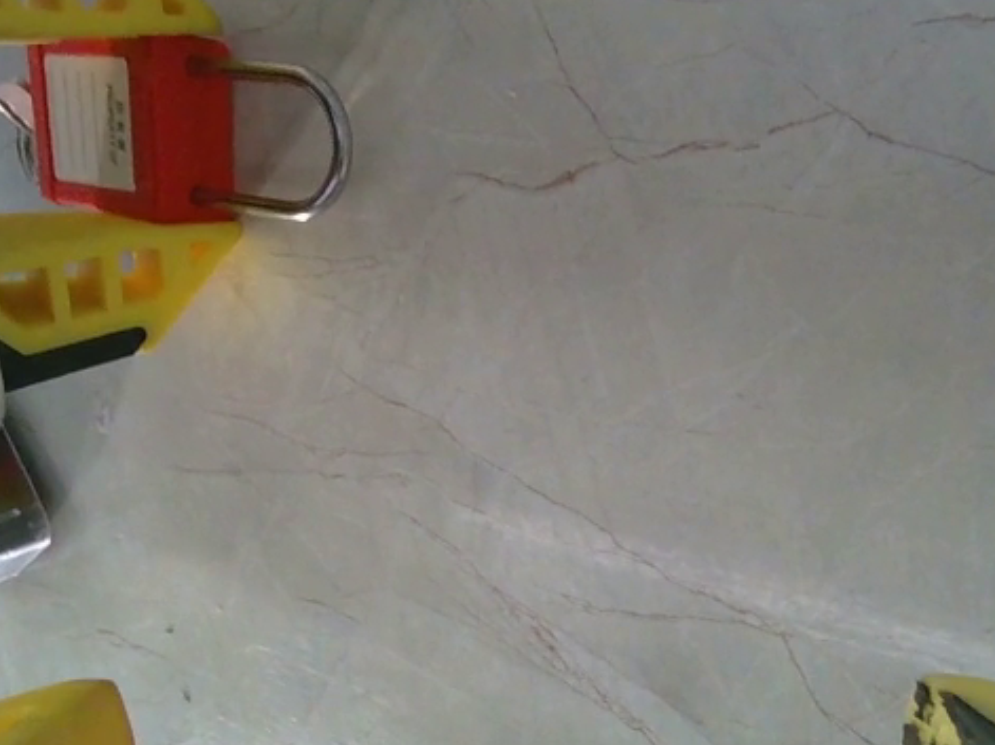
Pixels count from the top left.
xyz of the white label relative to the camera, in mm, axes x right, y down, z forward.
-89, -70, 176

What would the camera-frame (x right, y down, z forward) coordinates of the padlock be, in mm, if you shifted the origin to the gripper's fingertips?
-77, -97, 77

